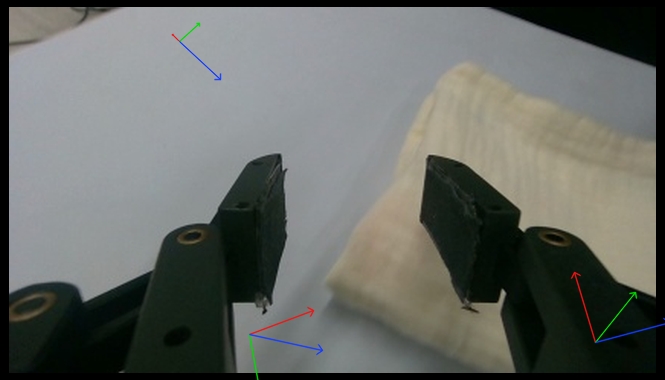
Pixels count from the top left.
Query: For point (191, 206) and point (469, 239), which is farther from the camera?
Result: Point (191, 206)
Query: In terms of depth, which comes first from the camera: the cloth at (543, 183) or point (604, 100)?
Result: The cloth at (543, 183)
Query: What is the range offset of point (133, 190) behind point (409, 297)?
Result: 3.1 centimetres
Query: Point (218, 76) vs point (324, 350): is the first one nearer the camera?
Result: No
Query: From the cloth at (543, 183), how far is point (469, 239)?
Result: 12.6 centimetres
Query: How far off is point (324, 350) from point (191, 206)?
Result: 9.5 centimetres
